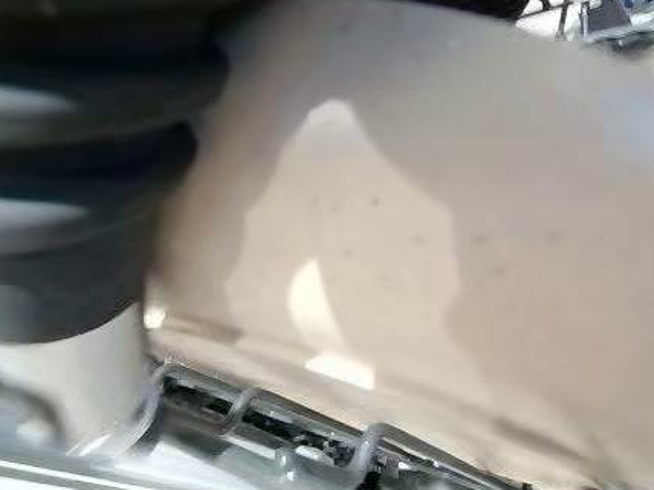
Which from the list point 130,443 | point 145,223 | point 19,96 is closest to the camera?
point 19,96

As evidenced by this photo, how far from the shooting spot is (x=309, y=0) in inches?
2.51

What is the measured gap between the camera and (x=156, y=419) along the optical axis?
0.17 m

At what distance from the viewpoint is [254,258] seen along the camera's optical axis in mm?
88

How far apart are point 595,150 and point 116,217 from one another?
0.215 feet

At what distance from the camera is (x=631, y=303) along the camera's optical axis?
7.8 cm

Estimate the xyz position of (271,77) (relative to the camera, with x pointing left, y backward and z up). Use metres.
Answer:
(0.008, -0.074, 0.025)

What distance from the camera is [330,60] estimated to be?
0.07 meters

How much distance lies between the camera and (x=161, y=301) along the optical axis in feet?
0.29

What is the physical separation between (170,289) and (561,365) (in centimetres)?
7.0

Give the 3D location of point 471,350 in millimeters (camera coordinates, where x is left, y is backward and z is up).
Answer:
(-25, -86, -19)

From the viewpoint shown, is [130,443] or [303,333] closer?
[303,333]

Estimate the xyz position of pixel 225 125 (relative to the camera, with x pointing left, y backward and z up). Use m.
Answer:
(0.016, -0.078, 0.019)

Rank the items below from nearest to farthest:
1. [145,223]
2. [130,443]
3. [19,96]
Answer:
[19,96] → [145,223] → [130,443]

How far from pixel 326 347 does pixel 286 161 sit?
33 mm

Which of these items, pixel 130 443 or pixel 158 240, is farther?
pixel 130 443

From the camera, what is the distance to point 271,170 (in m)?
0.08

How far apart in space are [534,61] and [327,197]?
34 mm

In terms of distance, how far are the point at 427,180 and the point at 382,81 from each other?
0.02 m

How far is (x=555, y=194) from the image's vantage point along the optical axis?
74mm

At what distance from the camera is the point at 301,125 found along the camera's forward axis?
7.8 cm

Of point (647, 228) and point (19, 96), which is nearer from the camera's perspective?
point (19, 96)
